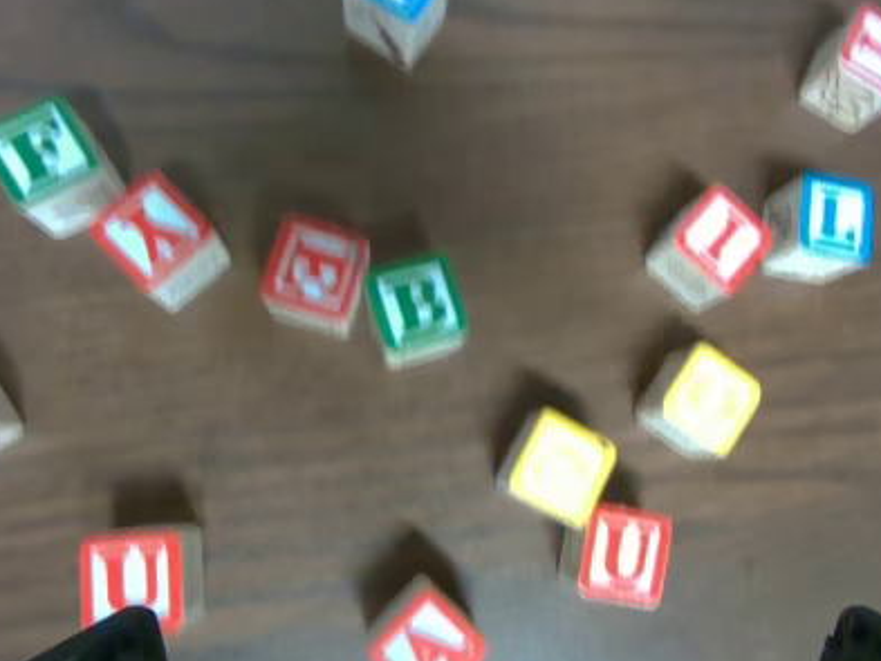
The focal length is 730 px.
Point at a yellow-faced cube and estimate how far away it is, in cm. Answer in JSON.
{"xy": [557, 469], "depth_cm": 25.1}
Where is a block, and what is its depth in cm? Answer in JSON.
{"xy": [52, 169], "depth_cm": 23.6}
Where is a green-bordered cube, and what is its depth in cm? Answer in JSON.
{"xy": [418, 303], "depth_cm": 25.0}
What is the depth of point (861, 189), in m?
0.280
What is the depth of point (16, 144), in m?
0.235
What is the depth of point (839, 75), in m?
0.289
